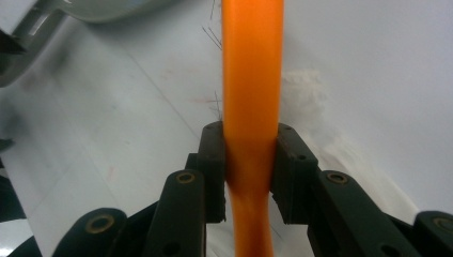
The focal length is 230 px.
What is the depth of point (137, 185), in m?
0.18
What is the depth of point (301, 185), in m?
0.08
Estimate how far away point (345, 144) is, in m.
0.13
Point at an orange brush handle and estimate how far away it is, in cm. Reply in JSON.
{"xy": [252, 17], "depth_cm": 8.0}
